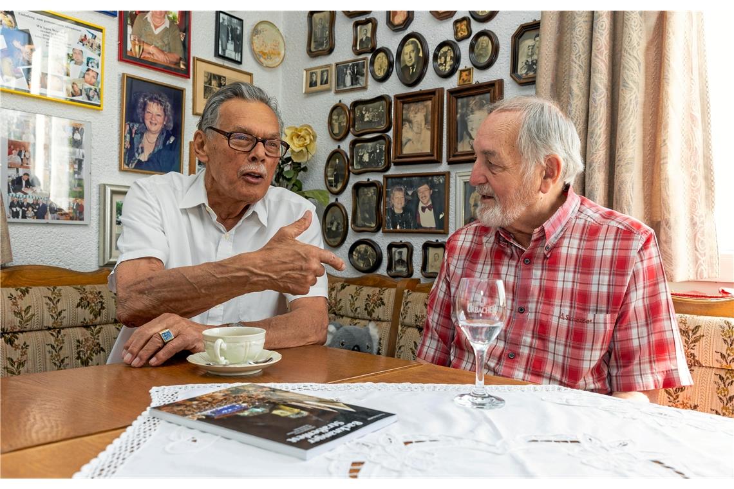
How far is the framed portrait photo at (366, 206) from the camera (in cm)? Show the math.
Opposite edges: (367, 180), (366, 232)
Physical size ~ 31.2 cm
Size in pixels = sqrt((367 - 366)**2 + (232 - 180)**2) = 52 px
Focal length ~ 580 px
Distance from the camera = focal length * physical size / size in pixels = 580 * 31.2 / 52 = 348.0 cm
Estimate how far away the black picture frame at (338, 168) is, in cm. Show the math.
Opposite edges: (336, 148), (336, 195)
Physical size ~ 29.9 cm
Size in pixels = 195 - 148 = 47 px
Distance from the camera = focal length * physical size / size in pixels = 580 * 29.9 / 47 = 369.0 cm
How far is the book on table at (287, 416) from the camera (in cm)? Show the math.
Opposite edges: (150, 410), (394, 420)
Physical size ~ 37.6 cm
Size in pixels = sqrt((394 - 150)**2 + (420 - 410)**2) = 244 px
Distance from the camera = focal length * physical size / size in pixels = 580 * 37.6 / 244 = 89.4 cm
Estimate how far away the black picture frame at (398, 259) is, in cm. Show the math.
Opposite edges: (399, 241), (399, 278)
Physical size ~ 21.1 cm
Size in pixels = 278 - 241 = 37 px
Distance from the camera = focal length * physical size / size in pixels = 580 * 21.1 / 37 = 330.8 cm
